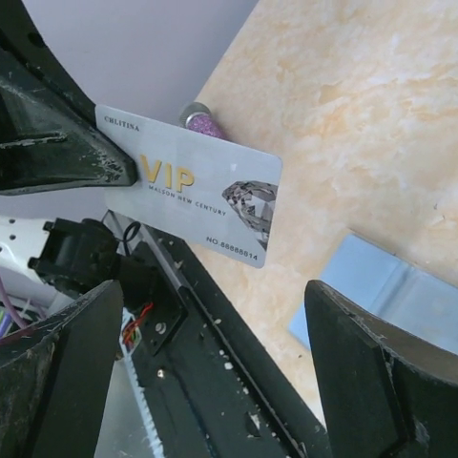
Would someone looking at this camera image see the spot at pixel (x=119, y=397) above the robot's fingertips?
No.
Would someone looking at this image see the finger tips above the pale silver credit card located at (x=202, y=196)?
No.
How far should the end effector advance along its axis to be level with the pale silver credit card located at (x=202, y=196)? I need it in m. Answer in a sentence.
The pale silver credit card located at (x=202, y=196) is 0.041 metres ahead.
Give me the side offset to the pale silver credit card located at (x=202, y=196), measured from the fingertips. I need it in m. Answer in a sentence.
My estimate is 0.005 metres to the left.
